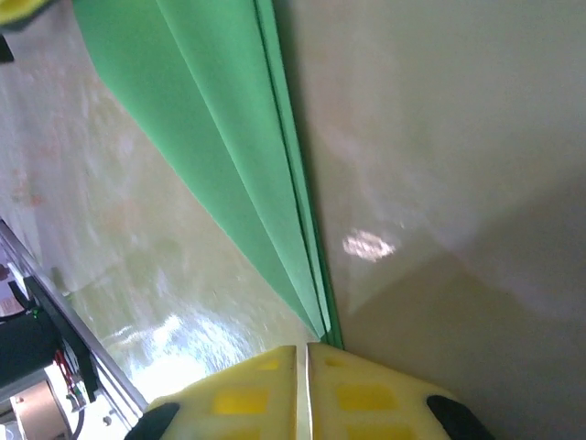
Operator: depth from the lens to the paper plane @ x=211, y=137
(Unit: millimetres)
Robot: 98 millimetres
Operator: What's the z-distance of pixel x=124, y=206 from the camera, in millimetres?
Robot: 157 millimetres
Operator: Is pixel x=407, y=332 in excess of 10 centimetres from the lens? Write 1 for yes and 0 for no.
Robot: 0
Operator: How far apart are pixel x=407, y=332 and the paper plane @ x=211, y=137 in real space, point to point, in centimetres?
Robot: 6.9 centimetres
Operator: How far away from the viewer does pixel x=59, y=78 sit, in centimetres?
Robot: 16.9 centimetres
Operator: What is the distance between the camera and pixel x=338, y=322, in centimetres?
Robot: 8.3 centimetres
